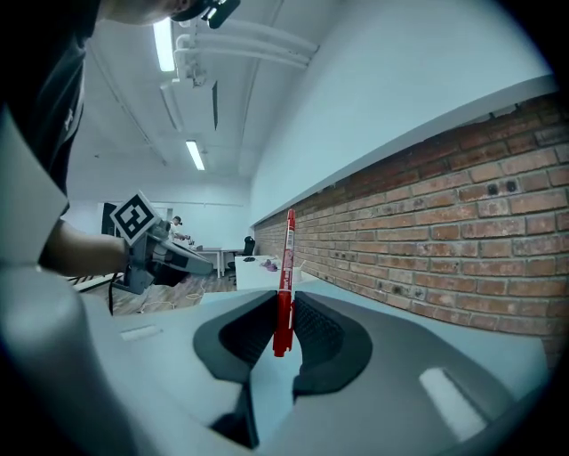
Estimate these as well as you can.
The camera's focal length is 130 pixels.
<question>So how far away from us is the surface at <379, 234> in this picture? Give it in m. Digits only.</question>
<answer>0.54</answer>
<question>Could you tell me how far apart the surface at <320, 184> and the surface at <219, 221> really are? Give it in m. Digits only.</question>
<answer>3.67</answer>
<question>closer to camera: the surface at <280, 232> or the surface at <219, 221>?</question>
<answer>surface at <280, 232></answer>
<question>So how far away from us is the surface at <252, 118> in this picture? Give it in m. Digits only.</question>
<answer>1.88</answer>
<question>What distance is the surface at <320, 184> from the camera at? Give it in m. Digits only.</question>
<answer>0.82</answer>
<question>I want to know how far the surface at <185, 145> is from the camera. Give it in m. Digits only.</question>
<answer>2.38</answer>
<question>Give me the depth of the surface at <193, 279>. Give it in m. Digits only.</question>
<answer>2.81</answer>
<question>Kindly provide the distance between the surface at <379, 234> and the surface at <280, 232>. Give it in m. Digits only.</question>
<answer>1.34</answer>
